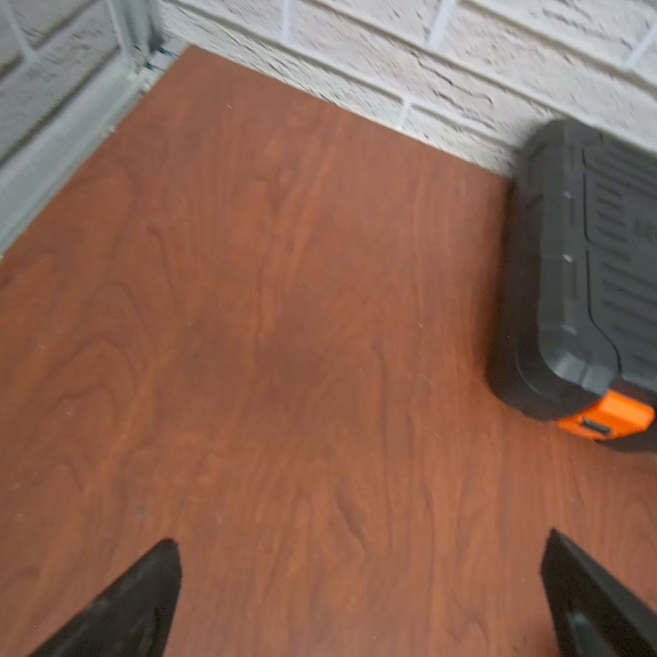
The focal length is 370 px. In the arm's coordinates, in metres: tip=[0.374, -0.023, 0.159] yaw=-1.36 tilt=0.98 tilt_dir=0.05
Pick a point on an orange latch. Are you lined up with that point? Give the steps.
Orange latch: at (619, 416)
Going straight down, the gripper lands at: (306, 550)
Gap right in the picture ≈ 0.200 m
Gap up in the picture ≈ 0.075 m
Picture right, in the arm's axes = (cos(yaw), sin(yaw)) = (cos(-1.36), sin(-1.36)) = (0.209, -0.978)
Picture up, in the arm's axes = (-sin(yaw), cos(yaw)) = (0.978, 0.209)
Move = gap right × picture right + gap up × picture up = 0.200 × (0.209, -0.978) + 0.075 × (0.978, 0.209) = (0.115, -0.180) m
New position = tip + move = (0.374, -0.023) + (0.115, -0.180) = (0.489, -0.203) m
Length of the move = √(0.115² + (-0.180)²) = 0.214 m
Lined up (within 0.02 m)? 0.214 ≥ 0.02, so no
